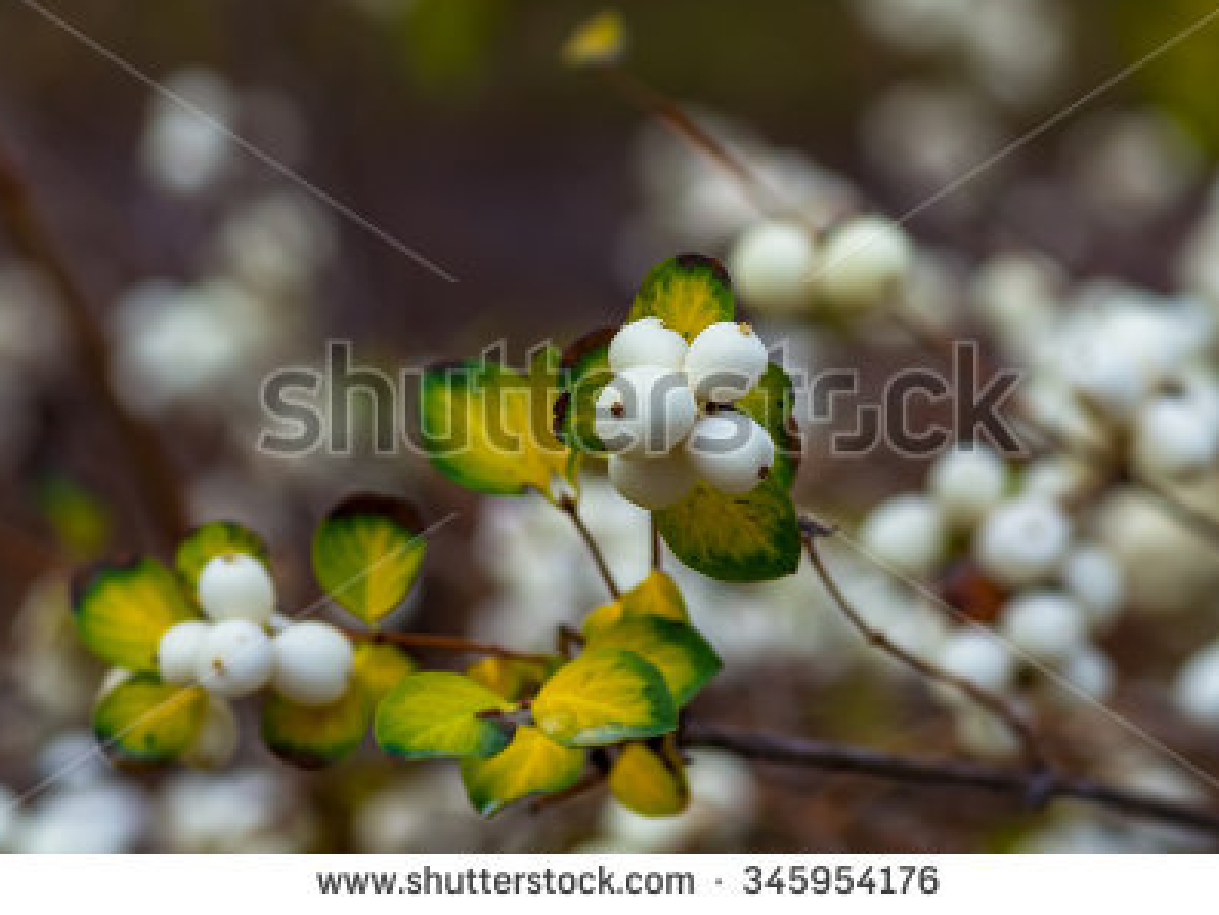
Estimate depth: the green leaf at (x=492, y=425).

The green leaf at (x=492, y=425) sits 27.5 cm from the camera.

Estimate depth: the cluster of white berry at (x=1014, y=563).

The cluster of white berry at (x=1014, y=563) sits 33.3 cm from the camera.

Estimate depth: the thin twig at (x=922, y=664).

The thin twig at (x=922, y=664) sits 29.3 cm from the camera.

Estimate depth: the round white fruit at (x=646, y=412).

The round white fruit at (x=646, y=412) sits 24.4 cm from the camera.

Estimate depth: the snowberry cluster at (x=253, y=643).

The snowberry cluster at (x=253, y=643) sits 27.5 cm from the camera.

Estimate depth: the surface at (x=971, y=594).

The surface at (x=971, y=594) sits 33.7 cm from the camera.

